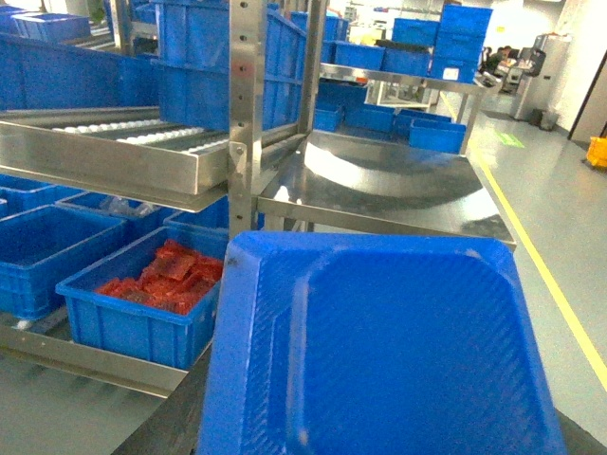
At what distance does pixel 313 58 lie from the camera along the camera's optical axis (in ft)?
4.016

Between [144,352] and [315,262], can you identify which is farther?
[144,352]

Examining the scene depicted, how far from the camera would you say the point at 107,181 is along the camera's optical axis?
678 millimetres

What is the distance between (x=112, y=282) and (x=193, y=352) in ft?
1.141

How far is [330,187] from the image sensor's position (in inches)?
36.45

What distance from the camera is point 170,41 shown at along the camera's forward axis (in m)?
1.055

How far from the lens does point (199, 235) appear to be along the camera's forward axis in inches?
51.71

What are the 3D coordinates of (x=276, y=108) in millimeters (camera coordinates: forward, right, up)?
(1194, -110, 398)

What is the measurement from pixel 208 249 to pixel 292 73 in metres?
0.662

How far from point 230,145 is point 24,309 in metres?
0.766

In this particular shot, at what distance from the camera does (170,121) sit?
3.737 feet

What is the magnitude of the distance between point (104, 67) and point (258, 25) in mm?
683

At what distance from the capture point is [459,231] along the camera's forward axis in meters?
0.786

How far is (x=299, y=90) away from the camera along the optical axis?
4.561 ft

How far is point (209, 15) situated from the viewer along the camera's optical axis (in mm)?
1003

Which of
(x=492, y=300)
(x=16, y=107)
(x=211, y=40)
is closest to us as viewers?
(x=492, y=300)

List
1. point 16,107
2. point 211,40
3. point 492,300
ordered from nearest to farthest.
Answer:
point 492,300 → point 16,107 → point 211,40

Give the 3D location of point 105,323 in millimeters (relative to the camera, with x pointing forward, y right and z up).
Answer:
(913, -492, -211)

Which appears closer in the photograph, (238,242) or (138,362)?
(238,242)

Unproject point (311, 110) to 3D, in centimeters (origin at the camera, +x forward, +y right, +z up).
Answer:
(131.3, -0.1, 43.1)

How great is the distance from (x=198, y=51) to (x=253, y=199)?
0.527 meters

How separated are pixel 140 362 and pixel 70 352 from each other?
193mm
